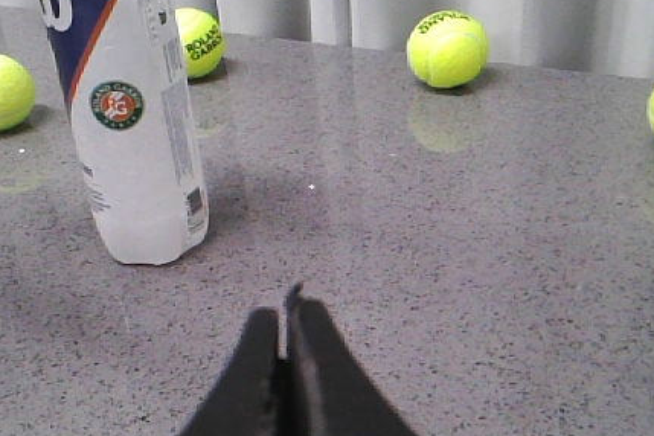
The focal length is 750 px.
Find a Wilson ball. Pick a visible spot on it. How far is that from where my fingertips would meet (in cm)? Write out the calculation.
Where the fingertips would meet: pixel (293, 360), depth ≈ 11.7 cm
Wilson ball: pixel (447, 43), depth ≈ 63.7 cm
Ahead = object depth - fingertip depth = 63.7 - 11.7 = 52.0 cm
Right of the fingertips ≈ 14.4 cm
Down from the fingertips ≈ -12.6 cm
Straight-line distance = √(ahead² + right² + down²) = √(52.0² + 14.4² + (-12.6)²) = 55.4 cm
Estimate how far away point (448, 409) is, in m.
0.359
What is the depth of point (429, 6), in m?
0.754
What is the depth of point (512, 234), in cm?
47.4
